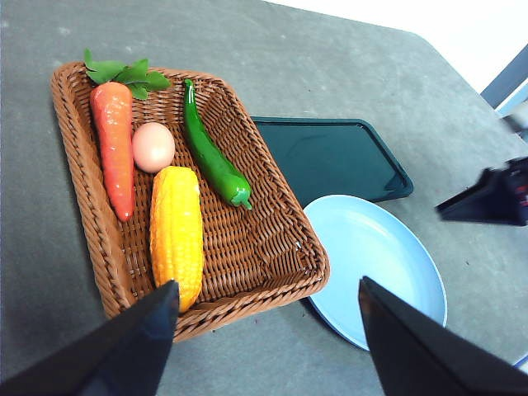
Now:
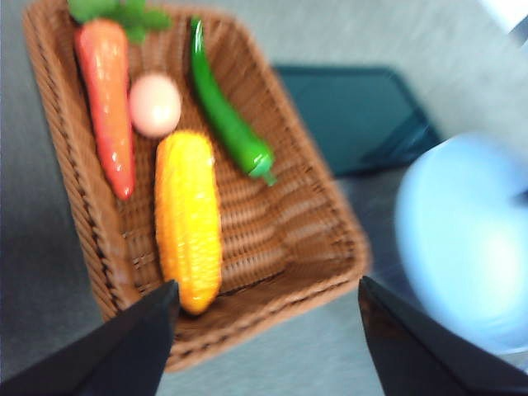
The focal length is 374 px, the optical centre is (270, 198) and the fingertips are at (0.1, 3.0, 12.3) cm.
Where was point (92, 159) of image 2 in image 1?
[100, 187]
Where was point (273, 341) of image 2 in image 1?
[250, 346]
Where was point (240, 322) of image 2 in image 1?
[215, 311]
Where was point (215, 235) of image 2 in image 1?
[199, 245]
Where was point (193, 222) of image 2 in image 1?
[180, 233]
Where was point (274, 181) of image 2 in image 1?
[252, 206]
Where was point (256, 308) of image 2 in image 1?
[230, 301]
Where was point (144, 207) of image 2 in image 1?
[141, 228]
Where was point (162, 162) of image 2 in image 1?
[157, 188]
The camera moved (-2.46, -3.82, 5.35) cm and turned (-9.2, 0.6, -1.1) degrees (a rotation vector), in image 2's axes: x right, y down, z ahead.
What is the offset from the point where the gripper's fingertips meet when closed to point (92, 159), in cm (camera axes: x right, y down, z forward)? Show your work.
In image 1: (100, 187)
Lens distortion: small
Without the rotation = (100, 187) rotated by (9.2, -0.6, 1.1) degrees = (93, 122)
Parallax in y = 122 - 159 = -37 px
Pixels from centre = 122 - 198 = -76 px
Depth = (focal length * move down - pixels from centre * move ahead) / parallax = (374 * (-3.82) - (-76) * 5.35) / (-37) = (-1428.68 - (-406.6)) / (-37) = -1022.08 / (-37) = 27.6 cm
Right of the camera ≈ -13.0 cm
Down from the camera ≈ -2.8 cm
Offset = (right, down, depth) - fingertips = (-13.0, -2.8, 27.6) - (0.1, 3.0, 12.3) = (-13.1, -5.8, 15.3) cm
Between the fingers? no
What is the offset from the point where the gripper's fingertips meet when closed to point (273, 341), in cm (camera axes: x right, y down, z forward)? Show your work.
In image 1: (250, 346)
Lens distortion: small
Without the rotation = (250, 346) rotated by (9.2, -0.6, 1.1) degrees = (245, 280)
Parallax in y = 280 - 341 = -61 px
Pixels from centre = 280 - 198 = 82 px
Depth = (focal length * move down - pixels from centre * move ahead) / parallax = (374 * (-3.82) - 82 * 5.35) / (-61) = (-1428.68 - 438.7) / (-61) = -1867.38 / (-61) = 30.6 cm
Right of the camera = (x - centre x) * depth / focal length = (273 - 270) * 30.6 / 374 = 0.2 cm
Down from the camera = (y - centre y) * depth / focal length = (341 - 198) * 30.6 / 374 = 11.7 cm
Offset = (right, down, depth) - fingertips = (0.2, 11.7, 30.6) - (0.1, 3.0, 12.3) = (0.1, 8.7, 18.3) cm
Between the fingers? no
